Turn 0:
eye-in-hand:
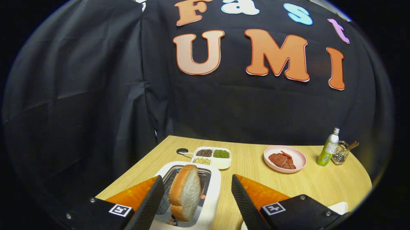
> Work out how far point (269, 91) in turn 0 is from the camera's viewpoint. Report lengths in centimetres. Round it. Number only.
68
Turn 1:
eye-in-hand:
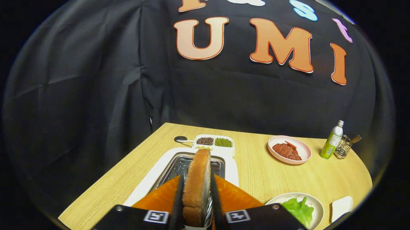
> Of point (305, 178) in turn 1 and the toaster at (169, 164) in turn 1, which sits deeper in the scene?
point (305, 178) in turn 1
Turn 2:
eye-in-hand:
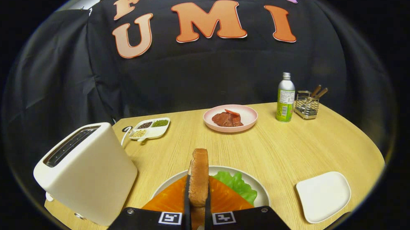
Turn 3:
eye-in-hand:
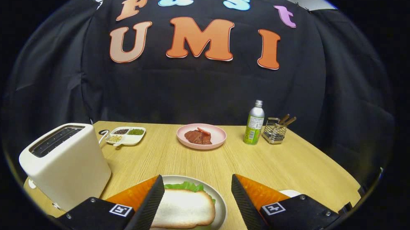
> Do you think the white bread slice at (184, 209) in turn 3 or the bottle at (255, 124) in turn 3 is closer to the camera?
white bread slice
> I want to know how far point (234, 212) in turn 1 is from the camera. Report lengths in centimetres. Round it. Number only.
6
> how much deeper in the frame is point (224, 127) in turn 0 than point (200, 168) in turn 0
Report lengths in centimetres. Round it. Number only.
59
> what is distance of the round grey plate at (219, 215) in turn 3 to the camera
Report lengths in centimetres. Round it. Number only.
19
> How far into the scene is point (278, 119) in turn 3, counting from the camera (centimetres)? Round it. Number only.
57
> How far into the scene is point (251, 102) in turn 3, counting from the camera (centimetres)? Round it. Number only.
80
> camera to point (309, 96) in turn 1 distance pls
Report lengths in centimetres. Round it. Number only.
60
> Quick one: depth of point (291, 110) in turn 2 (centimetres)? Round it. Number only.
44
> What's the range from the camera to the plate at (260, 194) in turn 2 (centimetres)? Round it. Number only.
18
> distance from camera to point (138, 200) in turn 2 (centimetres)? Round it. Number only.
20
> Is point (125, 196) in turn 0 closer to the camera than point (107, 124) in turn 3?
Yep.
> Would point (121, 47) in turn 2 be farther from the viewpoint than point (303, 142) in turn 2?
Yep.
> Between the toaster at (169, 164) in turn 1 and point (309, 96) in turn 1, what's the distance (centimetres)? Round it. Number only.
80
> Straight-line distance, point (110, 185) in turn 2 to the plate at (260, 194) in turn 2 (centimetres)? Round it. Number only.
27
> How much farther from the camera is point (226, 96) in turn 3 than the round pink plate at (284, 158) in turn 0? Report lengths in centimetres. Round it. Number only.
32
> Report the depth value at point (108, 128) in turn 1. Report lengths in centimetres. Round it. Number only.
63
